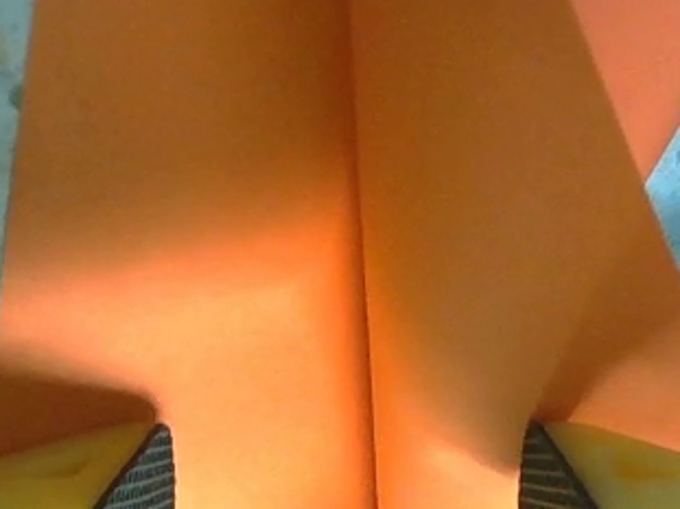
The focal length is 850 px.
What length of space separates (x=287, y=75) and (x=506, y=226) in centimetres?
2.7

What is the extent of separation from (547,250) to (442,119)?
0.061ft

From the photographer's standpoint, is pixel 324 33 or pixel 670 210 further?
pixel 670 210

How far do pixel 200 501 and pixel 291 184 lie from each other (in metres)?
0.047

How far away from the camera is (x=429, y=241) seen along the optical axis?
3.48 inches

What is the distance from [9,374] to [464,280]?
4.5cm

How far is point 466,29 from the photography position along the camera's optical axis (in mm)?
72

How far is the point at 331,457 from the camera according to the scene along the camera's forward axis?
0.122 meters

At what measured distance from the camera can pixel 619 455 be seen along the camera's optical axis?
82 mm

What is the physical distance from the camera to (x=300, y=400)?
0.353 feet

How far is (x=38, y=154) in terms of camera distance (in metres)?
0.063

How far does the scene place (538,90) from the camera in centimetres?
7.5

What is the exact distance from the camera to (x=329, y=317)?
10.0 centimetres

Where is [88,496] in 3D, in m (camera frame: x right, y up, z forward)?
(-0.021, -0.020, 0.074)

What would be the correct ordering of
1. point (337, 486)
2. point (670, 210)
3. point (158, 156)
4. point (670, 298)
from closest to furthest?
point (158, 156)
point (670, 298)
point (337, 486)
point (670, 210)

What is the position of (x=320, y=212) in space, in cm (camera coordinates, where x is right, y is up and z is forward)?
(-0.2, 0.4, 8.7)

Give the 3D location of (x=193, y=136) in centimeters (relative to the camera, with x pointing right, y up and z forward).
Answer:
(-1.2, 1.0, 7.0)

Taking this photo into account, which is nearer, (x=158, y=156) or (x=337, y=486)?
(x=158, y=156)

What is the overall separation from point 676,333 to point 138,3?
67mm

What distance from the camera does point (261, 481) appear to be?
11.4cm

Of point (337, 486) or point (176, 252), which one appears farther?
point (337, 486)

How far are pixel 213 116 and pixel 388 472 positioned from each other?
74 millimetres

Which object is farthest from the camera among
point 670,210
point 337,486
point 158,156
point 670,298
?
point 670,210
